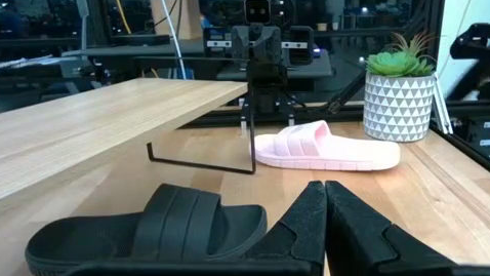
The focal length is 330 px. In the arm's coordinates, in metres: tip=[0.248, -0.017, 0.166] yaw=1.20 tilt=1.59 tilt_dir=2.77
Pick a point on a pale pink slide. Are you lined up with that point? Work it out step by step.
Pale pink slide: at (303, 148)
Where the gripper would land, going straight down: below the image
Offset right in the image ≈ 0.003 m
Offset up in the image ≈ 0.406 m
Image right, in the arm's axes = (cos(yaw), sin(yaw)) = (cos(1.20), sin(1.20)) = (0.362, 0.932)
Image up, in the arm's axes = (-sin(yaw), cos(yaw)) = (-0.932, 0.362)
Move = offset right × image right + offset up × image up = 0.003 × (0.362, 0.932) + 0.406 × (-0.932, 0.362) = (-0.377, 0.150) m
Target = tip + move = (0.248, -0.017) + (-0.377, 0.150) = (-0.129, 0.133) m
Length of the move = √((-0.377)² + 0.150²) = 0.406 m
Lined up (within 0.02 m)? 0.406 ≥ 0.02, so no
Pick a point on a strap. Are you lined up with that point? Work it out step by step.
Strap: at (173, 228)
Where the gripper would land, going straight down: below the image
Offset right in the image ≈ -0.128 m
Offset up in the image ≈ 0.175 m
Image right, in the arm's axes = (cos(yaw), sin(yaw)) = (cos(1.20), sin(1.20)) = (0.362, 0.932)
Image up, in the arm's axes = (-sin(yaw), cos(yaw)) = (-0.932, 0.362)
Move = offset right × image right + offset up × image up = -0.128 × (0.362, 0.932) + 0.175 × (-0.932, 0.362) = (-0.209, -0.056) m
Target = tip + move = (0.248, -0.017) + (-0.209, -0.056) = (0.039, -0.073) m
Length of the move = √((-0.209)² + (-0.056)²) = 0.216 m
Lined up (within 0.02 m)? 0.216 ≥ 0.02, so no
